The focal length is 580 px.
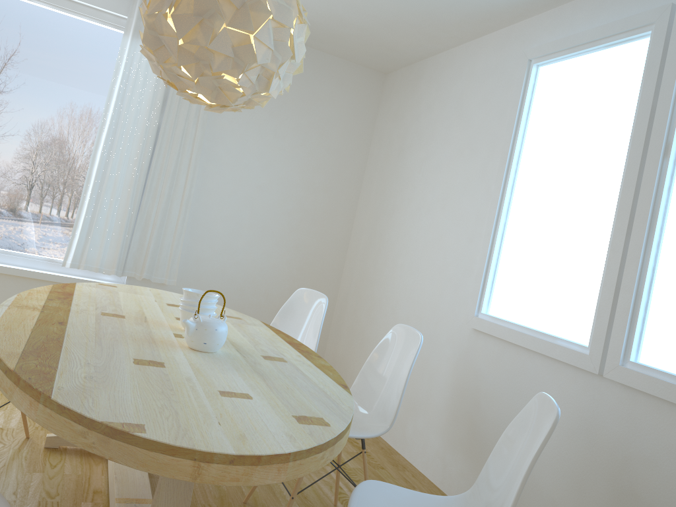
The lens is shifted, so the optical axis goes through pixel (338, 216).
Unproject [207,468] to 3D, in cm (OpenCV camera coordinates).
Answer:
(-27, 51, 119)

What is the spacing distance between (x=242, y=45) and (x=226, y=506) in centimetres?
189

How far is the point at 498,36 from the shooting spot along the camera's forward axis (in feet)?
11.9

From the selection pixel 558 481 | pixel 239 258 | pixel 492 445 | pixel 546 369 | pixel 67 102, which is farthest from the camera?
pixel 239 258

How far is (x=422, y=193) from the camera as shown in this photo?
4.06 m

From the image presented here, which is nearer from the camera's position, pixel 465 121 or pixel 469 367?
pixel 469 367

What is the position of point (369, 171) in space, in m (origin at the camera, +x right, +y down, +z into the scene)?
(0.27, -0.38, 4.95)

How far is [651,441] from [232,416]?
1626 mm

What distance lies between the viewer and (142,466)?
1.18 meters

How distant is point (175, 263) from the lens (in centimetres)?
438

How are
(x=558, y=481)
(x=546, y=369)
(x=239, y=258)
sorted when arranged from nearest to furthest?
(x=558, y=481), (x=546, y=369), (x=239, y=258)

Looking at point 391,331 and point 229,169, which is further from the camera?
point 229,169

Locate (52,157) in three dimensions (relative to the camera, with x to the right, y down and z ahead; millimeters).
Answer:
(-2046, -424, 4187)

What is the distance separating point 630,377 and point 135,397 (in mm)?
1819

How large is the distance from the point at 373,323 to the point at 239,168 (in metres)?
1.59

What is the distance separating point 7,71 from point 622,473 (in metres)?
4.32

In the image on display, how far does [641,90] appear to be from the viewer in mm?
2508

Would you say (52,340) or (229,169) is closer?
(52,340)

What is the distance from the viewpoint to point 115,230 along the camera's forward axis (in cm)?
418

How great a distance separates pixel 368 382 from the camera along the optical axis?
8.73 ft

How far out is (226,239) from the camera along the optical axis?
4598 millimetres

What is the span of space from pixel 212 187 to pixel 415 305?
1.84 meters

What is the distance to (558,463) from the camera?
251 cm
